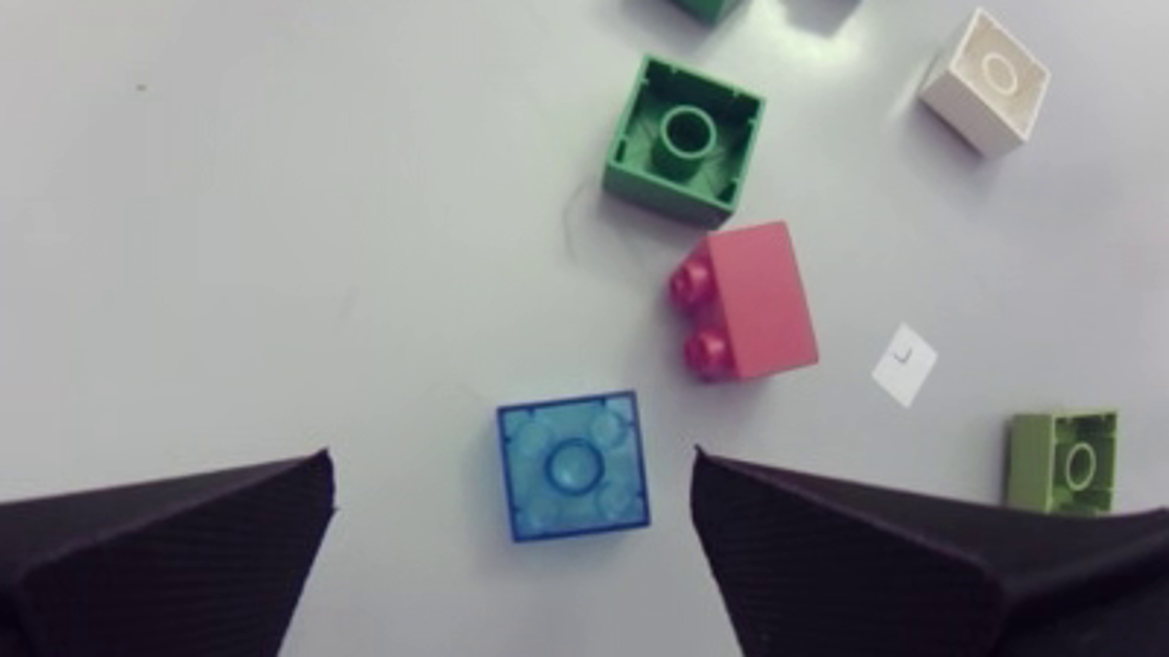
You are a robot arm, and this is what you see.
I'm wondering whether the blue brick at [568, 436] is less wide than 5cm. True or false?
True.
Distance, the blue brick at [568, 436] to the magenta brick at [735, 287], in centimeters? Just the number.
4.8
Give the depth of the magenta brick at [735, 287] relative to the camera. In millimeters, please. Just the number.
132
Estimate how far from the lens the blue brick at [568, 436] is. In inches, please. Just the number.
5.6
